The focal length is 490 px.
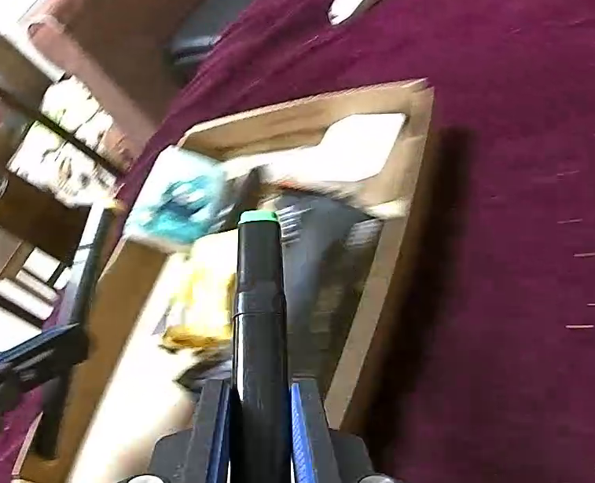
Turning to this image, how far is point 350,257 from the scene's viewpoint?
212mm

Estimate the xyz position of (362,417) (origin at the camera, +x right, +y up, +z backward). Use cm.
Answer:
(2.8, -7.2, -18.9)

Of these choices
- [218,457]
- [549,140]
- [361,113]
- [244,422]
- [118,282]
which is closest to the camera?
[218,457]

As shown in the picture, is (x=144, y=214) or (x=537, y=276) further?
(x=144, y=214)

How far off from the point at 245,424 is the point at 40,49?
55.81 inches

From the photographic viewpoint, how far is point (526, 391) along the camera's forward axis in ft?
0.55

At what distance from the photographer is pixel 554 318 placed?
0.18m

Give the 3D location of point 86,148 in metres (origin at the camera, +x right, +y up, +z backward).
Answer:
(-0.425, 0.195, -0.913)

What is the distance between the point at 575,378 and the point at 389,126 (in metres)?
0.16

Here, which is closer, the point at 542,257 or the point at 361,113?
the point at 542,257

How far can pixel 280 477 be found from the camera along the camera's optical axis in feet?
0.33

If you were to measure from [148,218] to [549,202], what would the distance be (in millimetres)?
235

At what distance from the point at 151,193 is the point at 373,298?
184 millimetres

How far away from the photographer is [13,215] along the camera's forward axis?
0.79m

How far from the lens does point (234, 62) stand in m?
0.46

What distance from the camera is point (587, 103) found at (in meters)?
0.23

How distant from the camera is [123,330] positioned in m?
0.31

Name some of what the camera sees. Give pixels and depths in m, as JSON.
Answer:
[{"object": "green-capped marker", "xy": [258, 388], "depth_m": 0.109}]
